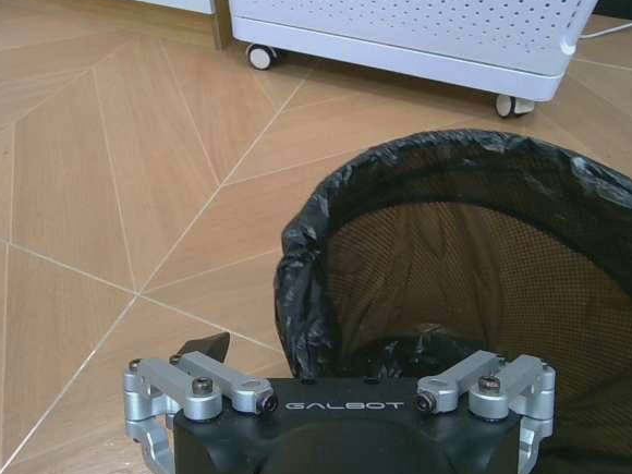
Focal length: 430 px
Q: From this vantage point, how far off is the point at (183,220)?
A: 0.579 m
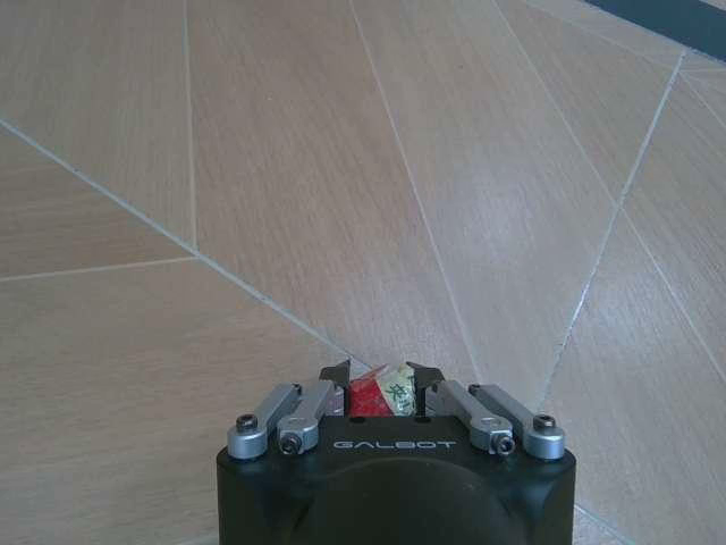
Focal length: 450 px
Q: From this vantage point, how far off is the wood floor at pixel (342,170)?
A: 0.282 m
